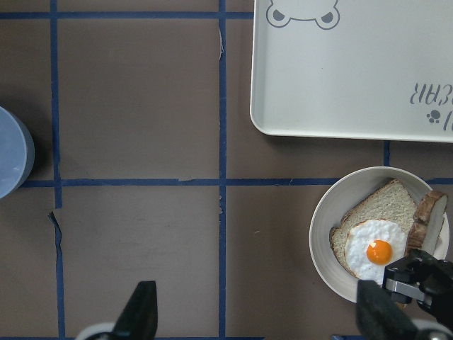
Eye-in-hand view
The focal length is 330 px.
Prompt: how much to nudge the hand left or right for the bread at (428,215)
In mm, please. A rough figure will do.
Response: Relative to the jaws, the side-to-side position of the bread at (428,215) is 207 millimeters right.

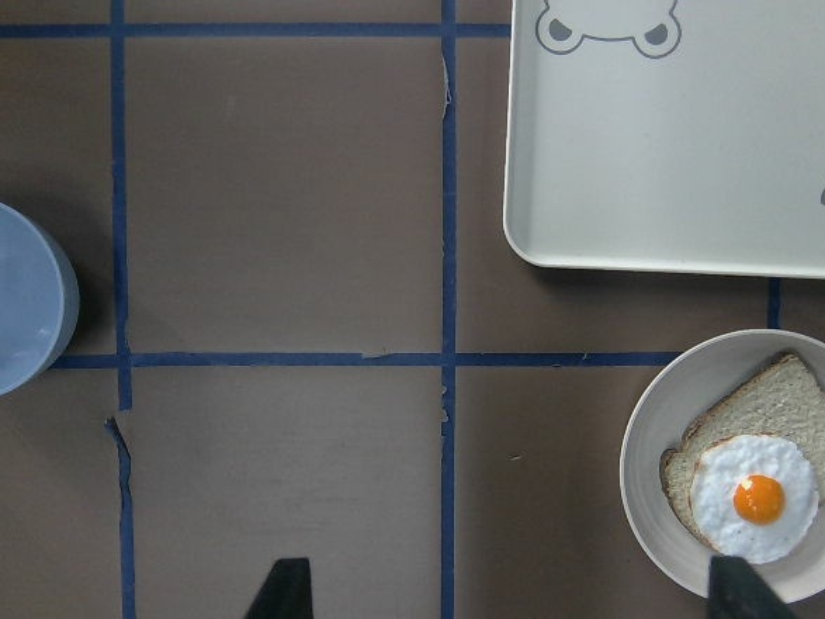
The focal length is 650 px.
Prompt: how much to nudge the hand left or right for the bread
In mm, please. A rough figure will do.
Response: Relative to the jaws, the side-to-side position of the bread is 218 millimeters right.

